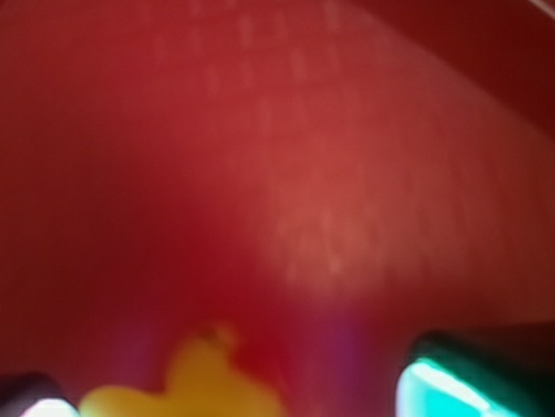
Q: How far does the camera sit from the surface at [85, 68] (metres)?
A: approx. 0.081 metres
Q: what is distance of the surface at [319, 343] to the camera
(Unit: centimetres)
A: approx. 7.9 centimetres
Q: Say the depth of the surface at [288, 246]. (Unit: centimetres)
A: approx. 8.0 centimetres
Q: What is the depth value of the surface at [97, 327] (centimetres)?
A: approx. 7.6 centimetres
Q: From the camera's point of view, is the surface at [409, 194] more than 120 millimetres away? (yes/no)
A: no
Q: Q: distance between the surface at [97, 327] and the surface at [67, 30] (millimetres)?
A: approx. 58 millimetres
